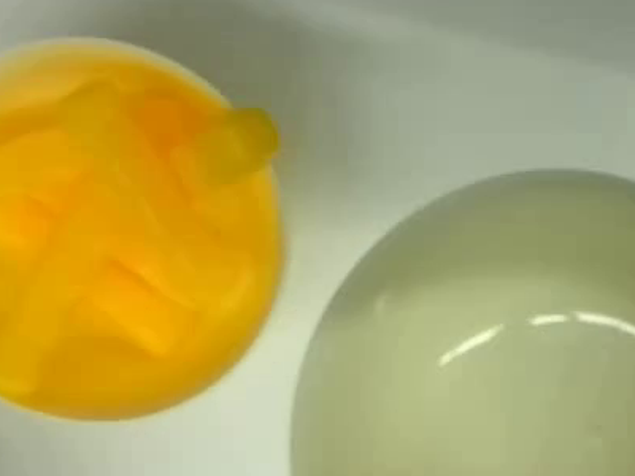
Seen from the camera, which is farther off, the small round container at column 92, row 243 or the bowl at column 545, row 394?
Answer:
the small round container
Range to the point at column 18, row 416, in centimeters?
Answer:
approximately 31.5 centimeters
is the point at column 162, row 167 further away than 16 centimeters from cam
Answer:
yes
Is the separation between the point at column 161, row 299 and the camera under 10 centimeters?
Answer:
no
How far off is the point at column 159, row 438 from whoever took this picture, in centimeters?
Answer:
approximately 31.2 centimeters
Quick check: how far is the small round container at column 92, row 243 from the bowl at column 545, row 394, in centimeters?
Answer:
approximately 10.8 centimeters
Which one is closer to the lens, the point at column 40, row 119 or the point at column 253, row 373, in this image?
Answer:
the point at column 40, row 119
